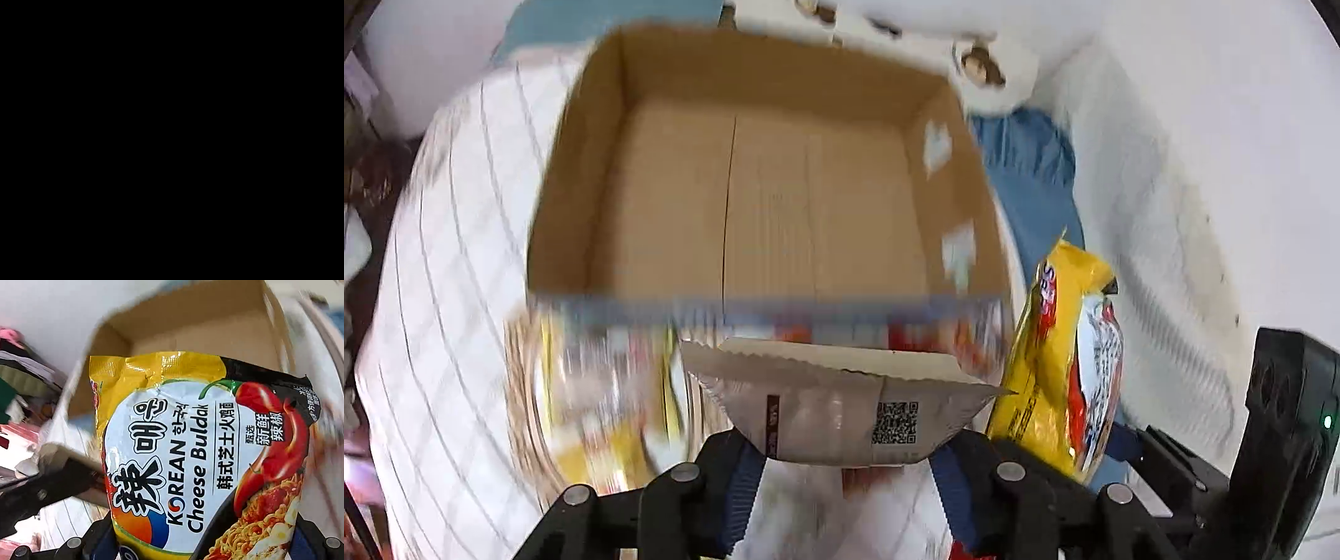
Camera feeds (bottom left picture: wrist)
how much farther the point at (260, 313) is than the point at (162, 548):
292 mm.
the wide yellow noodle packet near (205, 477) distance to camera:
80 mm.
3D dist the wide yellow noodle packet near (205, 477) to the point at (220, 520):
20 mm.
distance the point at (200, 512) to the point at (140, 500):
26 mm.
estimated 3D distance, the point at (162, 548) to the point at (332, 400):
338 mm.
